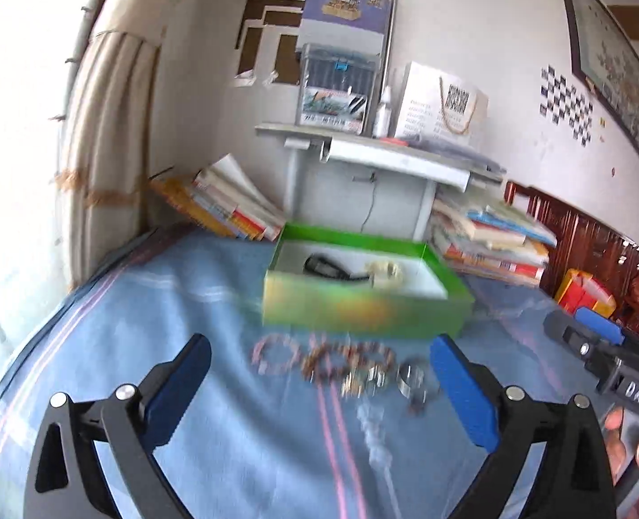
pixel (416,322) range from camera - 33.2 centimetres
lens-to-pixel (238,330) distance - 31.7 centimetres
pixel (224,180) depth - 49.7 centimetres
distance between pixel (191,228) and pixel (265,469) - 51.8 centimetres
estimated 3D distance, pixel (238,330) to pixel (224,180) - 31.2 centimetres
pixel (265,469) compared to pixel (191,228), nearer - pixel (265,469)
